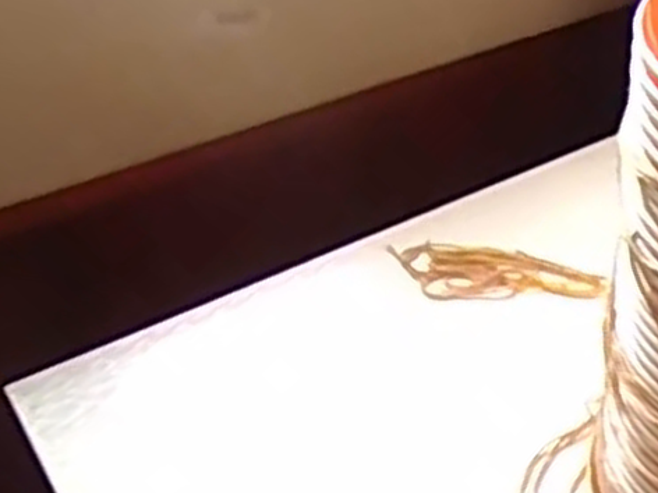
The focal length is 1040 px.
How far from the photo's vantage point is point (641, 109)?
41.1cm

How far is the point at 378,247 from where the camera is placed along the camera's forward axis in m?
0.745

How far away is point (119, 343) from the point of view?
69.0cm

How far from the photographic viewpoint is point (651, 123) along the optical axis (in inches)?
15.79

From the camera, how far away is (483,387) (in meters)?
0.714

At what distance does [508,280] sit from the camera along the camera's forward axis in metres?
0.703

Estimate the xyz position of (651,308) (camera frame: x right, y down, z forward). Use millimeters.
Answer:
(137, 26, 429)

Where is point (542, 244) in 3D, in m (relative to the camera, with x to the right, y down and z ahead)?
(0.162, -0.002, 0.772)

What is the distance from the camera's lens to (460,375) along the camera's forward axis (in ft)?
2.339

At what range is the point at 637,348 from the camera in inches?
18.08

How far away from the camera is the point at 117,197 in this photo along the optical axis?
0.920 metres

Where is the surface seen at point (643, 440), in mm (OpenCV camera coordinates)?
(149, 92, 477)
